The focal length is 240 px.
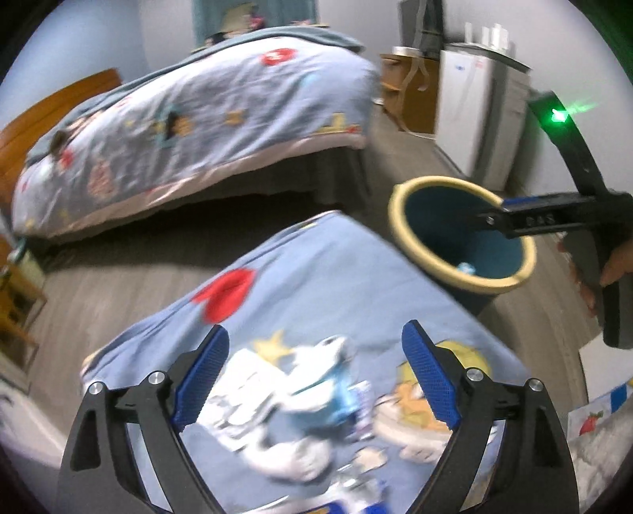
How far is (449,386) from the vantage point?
65mm

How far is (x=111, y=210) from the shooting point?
579mm

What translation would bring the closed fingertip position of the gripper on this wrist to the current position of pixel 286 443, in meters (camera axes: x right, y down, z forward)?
(-0.028, 0.135, 0.049)

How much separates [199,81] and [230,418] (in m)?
0.653

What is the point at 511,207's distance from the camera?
0.121 meters

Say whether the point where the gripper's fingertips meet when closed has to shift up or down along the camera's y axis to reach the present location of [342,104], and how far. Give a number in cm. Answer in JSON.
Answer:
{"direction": "up", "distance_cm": 30.3}

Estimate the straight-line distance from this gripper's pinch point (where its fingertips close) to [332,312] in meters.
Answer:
0.153

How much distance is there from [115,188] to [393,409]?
0.855 meters

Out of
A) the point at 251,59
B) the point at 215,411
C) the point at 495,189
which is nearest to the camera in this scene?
the point at 215,411

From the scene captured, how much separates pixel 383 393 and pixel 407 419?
0.039m

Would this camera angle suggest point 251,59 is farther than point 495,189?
No

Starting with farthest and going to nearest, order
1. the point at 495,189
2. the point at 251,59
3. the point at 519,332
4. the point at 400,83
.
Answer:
1. the point at 400,83
2. the point at 495,189
3. the point at 519,332
4. the point at 251,59

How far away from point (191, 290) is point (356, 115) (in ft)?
1.922

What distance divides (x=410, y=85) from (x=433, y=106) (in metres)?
0.192

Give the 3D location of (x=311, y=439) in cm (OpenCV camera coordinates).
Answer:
(-0.5, 16.9, 18.6)

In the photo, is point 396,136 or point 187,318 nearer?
point 187,318

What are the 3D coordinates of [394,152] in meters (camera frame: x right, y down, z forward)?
(0.380, -0.529, 1.064)

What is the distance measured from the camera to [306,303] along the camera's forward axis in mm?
290

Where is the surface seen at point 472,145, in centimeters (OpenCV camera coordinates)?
(60.4, -44.7, 71.9)

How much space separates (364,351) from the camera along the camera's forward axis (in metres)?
0.245

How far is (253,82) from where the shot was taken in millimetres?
401

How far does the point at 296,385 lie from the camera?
0.190 meters

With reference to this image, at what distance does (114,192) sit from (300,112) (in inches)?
24.43

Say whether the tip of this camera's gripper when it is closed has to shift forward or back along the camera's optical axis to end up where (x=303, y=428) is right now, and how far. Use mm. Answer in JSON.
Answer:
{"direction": "forward", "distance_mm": 67}

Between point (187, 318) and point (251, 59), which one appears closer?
point (187, 318)

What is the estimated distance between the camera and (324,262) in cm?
32.5

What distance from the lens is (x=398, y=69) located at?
1.028 metres
